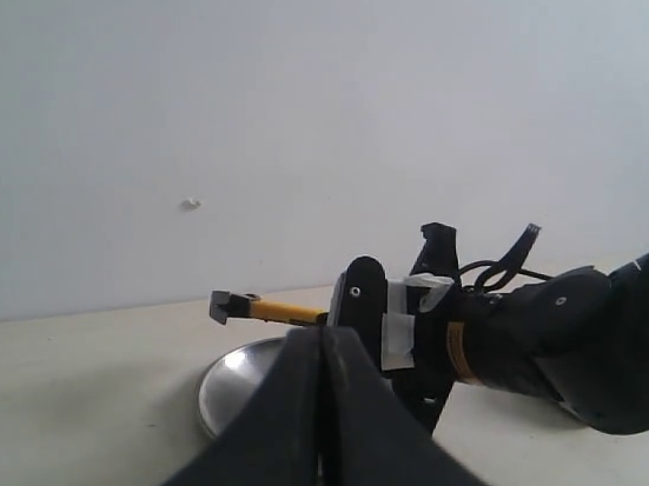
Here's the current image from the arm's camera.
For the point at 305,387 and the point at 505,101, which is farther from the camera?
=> the point at 505,101
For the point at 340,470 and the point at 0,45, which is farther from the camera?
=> the point at 0,45
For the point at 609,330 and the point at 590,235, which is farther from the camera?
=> the point at 590,235
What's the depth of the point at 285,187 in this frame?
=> 71.1 cm
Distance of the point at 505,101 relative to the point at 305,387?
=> 77.7 cm
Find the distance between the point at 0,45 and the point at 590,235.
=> 87.1 cm
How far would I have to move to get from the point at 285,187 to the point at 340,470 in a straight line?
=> 64.6 cm
